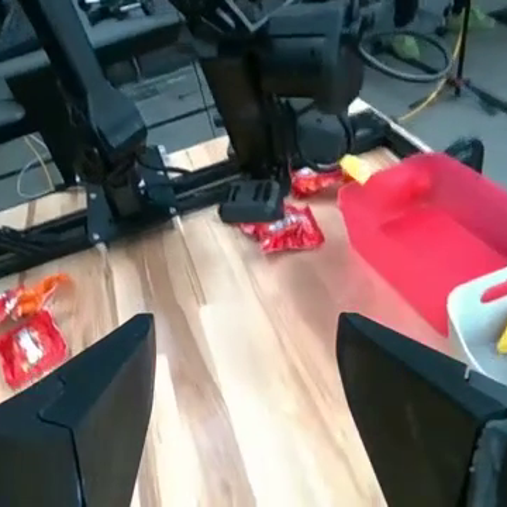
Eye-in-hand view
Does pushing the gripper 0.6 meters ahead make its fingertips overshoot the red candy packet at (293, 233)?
Yes
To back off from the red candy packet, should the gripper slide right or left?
left
